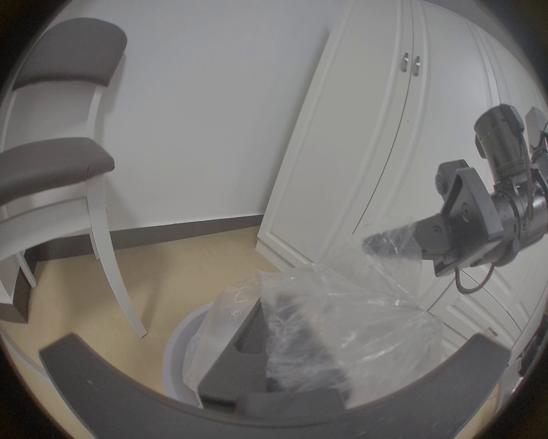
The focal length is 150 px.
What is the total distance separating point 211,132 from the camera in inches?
21.01

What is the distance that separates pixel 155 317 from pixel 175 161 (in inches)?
21.50

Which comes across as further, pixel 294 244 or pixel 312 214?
pixel 294 244

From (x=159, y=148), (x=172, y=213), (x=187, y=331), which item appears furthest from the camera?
(x=172, y=213)

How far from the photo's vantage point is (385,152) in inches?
15.07

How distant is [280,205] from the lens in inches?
26.49

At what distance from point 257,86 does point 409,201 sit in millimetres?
782

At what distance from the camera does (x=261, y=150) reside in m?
0.783

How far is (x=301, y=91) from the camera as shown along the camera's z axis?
0.734 m

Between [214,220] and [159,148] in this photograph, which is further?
[214,220]

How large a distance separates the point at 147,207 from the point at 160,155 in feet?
0.713

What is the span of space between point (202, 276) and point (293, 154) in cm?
62.7

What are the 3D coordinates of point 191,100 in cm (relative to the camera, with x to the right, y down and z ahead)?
(-30.2, -43.9, 40.3)

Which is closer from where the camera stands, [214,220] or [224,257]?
[224,257]

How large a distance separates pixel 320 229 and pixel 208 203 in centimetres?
54.3

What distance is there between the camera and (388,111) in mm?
347

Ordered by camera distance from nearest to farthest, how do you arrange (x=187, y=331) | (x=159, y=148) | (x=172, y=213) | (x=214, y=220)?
(x=187, y=331), (x=159, y=148), (x=172, y=213), (x=214, y=220)

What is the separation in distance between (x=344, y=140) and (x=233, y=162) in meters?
0.511

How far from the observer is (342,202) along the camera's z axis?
19.61 inches

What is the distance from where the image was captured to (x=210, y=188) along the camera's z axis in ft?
2.198

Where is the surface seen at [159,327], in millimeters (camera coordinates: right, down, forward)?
(-324, 302, 290)

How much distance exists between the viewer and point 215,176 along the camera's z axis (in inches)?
25.95

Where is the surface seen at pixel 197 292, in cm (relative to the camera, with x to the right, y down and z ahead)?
(-27.2, 25.7, 45.7)
